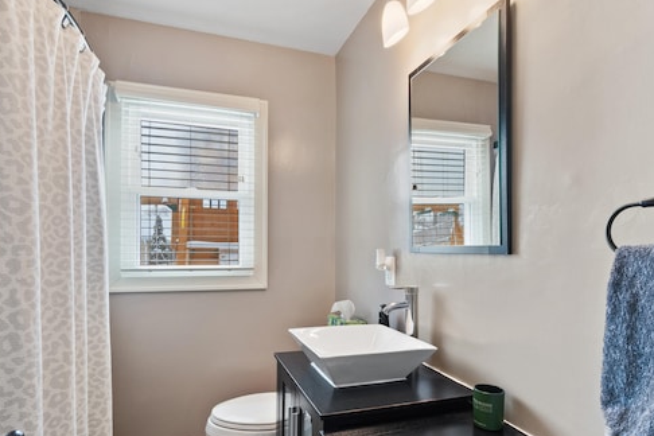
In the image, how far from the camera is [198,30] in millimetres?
2289

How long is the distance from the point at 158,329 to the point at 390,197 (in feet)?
4.97

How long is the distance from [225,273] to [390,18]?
161cm

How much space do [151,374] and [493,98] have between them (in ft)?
7.13

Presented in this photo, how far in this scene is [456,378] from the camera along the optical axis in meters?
1.26

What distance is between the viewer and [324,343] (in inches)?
57.6

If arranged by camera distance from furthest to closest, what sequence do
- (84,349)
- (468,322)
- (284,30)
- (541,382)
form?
(284,30)
(84,349)
(468,322)
(541,382)

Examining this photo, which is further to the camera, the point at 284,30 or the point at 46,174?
the point at 284,30

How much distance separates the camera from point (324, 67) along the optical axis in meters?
2.55

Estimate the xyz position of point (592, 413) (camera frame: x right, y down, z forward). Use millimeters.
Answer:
(603, 446, 813)

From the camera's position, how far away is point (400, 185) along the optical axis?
1.71 meters

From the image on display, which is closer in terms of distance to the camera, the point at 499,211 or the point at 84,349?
the point at 499,211

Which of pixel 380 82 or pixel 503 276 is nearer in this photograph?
pixel 503 276

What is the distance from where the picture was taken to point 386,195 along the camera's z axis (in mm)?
1829

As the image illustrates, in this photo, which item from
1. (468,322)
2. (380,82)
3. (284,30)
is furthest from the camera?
(284,30)

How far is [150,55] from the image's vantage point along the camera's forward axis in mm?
2203

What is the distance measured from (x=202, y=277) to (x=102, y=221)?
0.66 meters

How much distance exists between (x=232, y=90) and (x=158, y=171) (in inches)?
26.4

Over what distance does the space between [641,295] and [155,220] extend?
86.3 inches

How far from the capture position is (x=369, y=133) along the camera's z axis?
80.2 inches

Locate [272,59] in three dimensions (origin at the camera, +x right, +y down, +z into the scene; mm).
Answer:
(-351, -1003, 2445)

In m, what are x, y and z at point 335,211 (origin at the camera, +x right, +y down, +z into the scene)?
(0.06, -0.03, 2.48)

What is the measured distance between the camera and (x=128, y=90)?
2.12 meters
